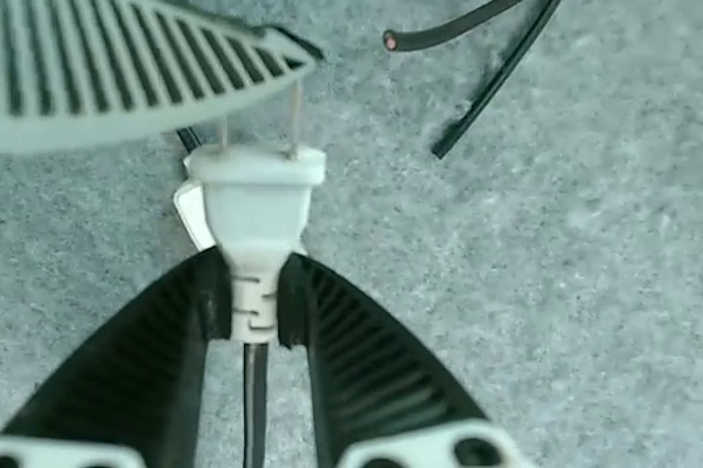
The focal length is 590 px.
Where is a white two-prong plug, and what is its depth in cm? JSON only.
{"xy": [255, 186], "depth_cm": 11.8}
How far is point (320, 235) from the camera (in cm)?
22.4
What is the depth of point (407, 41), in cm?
21.3
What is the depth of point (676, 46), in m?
0.231
